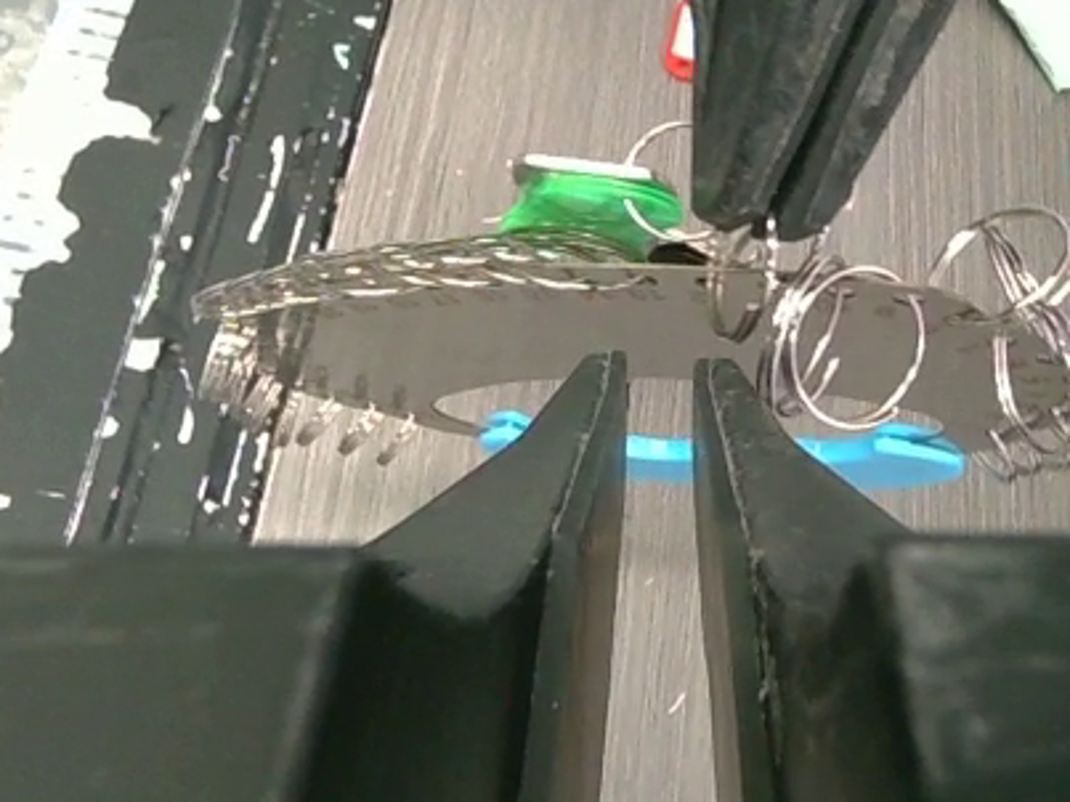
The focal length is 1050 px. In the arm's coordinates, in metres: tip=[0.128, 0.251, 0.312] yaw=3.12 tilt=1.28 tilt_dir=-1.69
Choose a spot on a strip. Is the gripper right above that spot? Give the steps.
Strip: pixel (503, 317)
Spot straight below the gripper: (428, 574)
Gap right in the image ≈ -0.019 m (measured parallel to the ground, though from here the point appears right of the landing spot)
Gap up in the image ≈ 0.015 m
Image right, in the arm's axes = (cos(yaw), sin(yaw)) = (cos(3.12), sin(3.12)) = (-1.000, 0.022)
Image up, in the arm's axes = (-sin(yaw), cos(yaw)) = (-0.022, -1.000)
Move = gap right * image right + gap up * image up = -0.019 * (-1.000, 0.022) + 0.015 * (-0.022, -1.000) = (0.019, -0.015) m
Goal = tip + move = (0.128, 0.251) + (0.019, -0.015) = (0.147, 0.236) m
Distance to move = sqrt(0.019^2 + (-0.015)^2) = 0.024 m
Lined up (within 0.02 m)? 0.024 >= 0.02, so no
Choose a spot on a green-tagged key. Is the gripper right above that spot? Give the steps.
Green-tagged key: pixel (588, 195)
Spot straight below the gripper: (428, 574)
Gap right in the image ≈ -0.011 m (measured parallel to the ground, though from here the point appears right of the landing spot)
Gap up in the image ≈ 0.028 m
Image right, in the arm's axes = (cos(yaw), sin(yaw)) = (cos(3.12), sin(3.12)) = (-1.000, 0.022)
Image up, in the arm's axes = (-sin(yaw), cos(yaw)) = (-0.022, -1.000)
Move = gap right * image right + gap up * image up = -0.011 * (-1.000, 0.022) + 0.028 * (-0.022, -1.000) = (0.010, -0.028) m
Goal = tip + move = (0.128, 0.251) + (0.010, -0.028) = (0.138, 0.223) m
Distance to move = sqrt(0.010^2 + (-0.028)^2) = 0.030 m
Lined up (within 0.02 m)? 0.030 >= 0.02, so no
